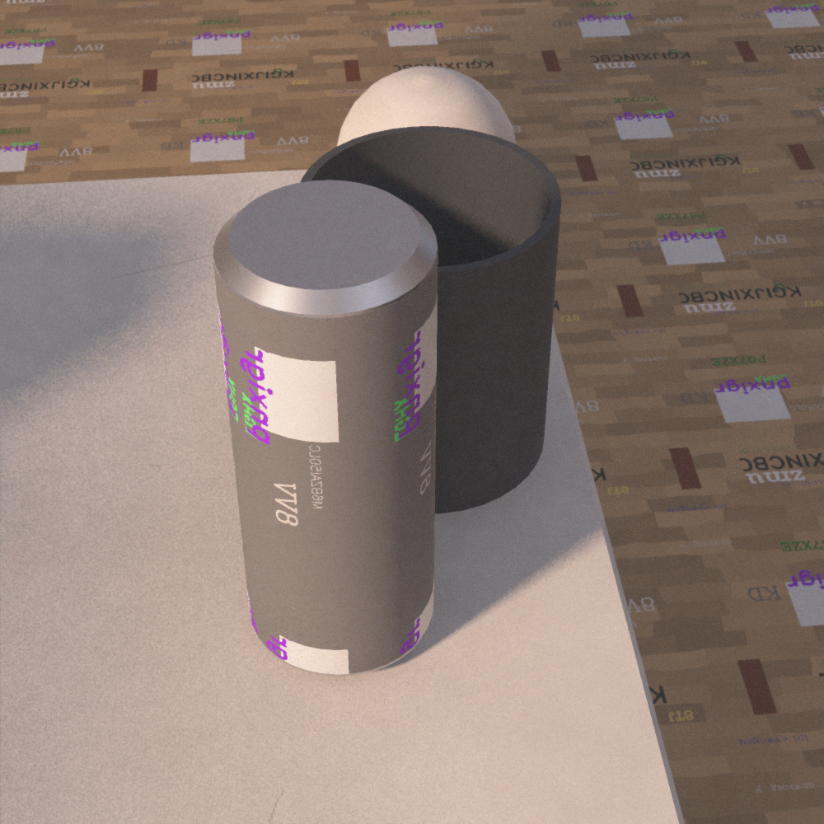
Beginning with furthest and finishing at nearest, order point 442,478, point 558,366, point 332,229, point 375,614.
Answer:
point 558,366 > point 442,478 > point 375,614 > point 332,229

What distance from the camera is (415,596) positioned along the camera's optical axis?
0.431m

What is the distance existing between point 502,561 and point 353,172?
0.127 metres

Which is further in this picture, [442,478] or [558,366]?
[558,366]

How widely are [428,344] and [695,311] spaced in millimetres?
1467

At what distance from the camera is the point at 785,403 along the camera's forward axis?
66.40 inches

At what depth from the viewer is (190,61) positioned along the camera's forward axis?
7.378 ft

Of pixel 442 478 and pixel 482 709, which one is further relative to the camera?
pixel 442 478

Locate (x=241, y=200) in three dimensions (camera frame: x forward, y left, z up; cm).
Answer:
(62.1, 6.7, 8.3)

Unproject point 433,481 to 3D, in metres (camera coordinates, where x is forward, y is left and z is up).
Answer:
(0.416, -0.006, -0.018)

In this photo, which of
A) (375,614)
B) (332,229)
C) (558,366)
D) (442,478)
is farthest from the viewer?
(558,366)

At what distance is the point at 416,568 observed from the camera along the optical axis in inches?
16.68

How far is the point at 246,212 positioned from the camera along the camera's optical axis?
377mm

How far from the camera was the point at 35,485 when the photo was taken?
0.500 m

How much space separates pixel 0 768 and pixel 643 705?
0.174m

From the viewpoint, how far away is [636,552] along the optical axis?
152.1 cm

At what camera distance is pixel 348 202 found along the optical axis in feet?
1.248

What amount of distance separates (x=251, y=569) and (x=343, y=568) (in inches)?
1.27

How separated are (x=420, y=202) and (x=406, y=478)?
0.133 meters

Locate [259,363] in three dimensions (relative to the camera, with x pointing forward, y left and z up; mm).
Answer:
(369, 36, 11)

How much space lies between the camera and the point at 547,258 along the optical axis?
451 millimetres

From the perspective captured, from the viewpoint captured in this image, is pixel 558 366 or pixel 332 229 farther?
pixel 558 366

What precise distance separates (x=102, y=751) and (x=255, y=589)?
0.059 meters
